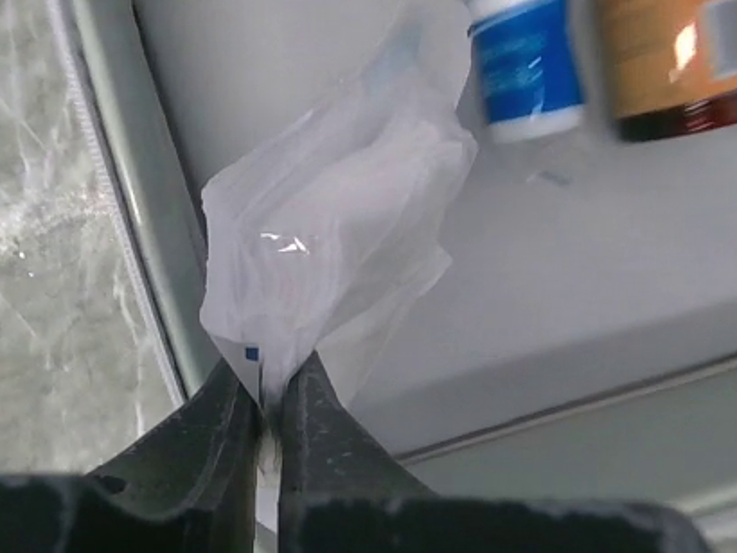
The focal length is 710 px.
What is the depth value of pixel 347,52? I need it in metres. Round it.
~0.25 metres
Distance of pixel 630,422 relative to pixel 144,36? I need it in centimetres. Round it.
~22 centimetres
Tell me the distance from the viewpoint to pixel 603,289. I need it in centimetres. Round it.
~28 centimetres
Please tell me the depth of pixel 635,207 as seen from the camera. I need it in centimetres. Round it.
~27 centimetres
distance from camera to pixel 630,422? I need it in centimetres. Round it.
~25 centimetres
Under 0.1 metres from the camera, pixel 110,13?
no
